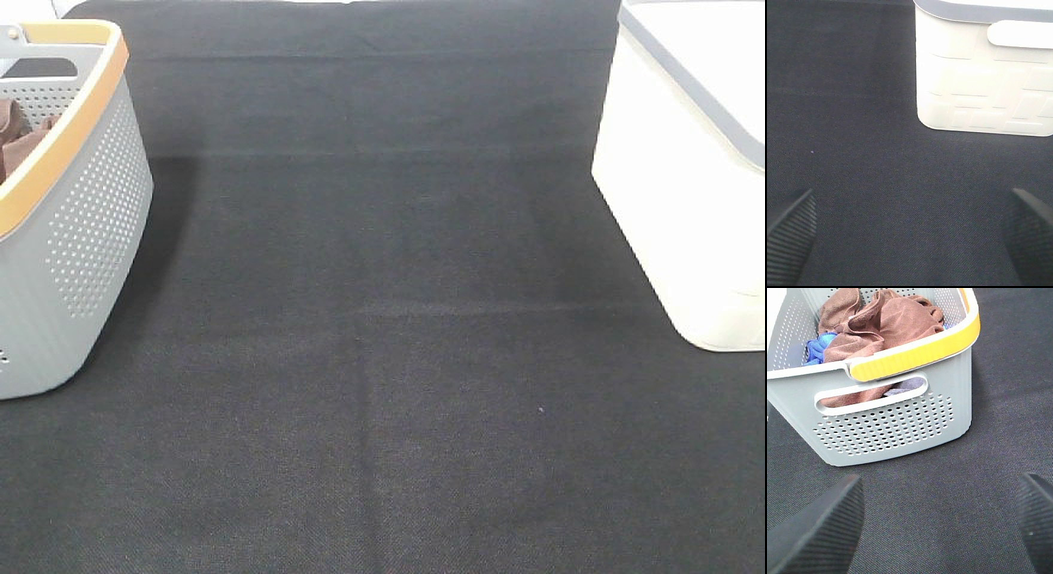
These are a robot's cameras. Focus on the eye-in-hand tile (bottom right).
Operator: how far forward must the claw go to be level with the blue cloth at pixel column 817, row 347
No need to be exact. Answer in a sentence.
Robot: Only counting the approach direction, the blue cloth at pixel column 817, row 347 is forward of the fingertip plane by 40 cm.
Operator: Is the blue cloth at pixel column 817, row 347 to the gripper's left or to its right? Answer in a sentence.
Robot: To reach the blue cloth at pixel column 817, row 347, the hand has to go left.
